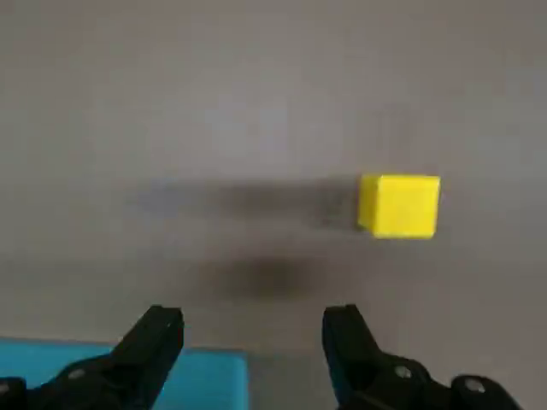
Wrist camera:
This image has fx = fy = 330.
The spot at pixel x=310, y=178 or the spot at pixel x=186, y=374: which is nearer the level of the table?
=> spot at pixel x=310, y=178
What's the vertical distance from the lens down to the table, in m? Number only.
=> 0.306
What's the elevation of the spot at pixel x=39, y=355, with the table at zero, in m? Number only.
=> 0.031
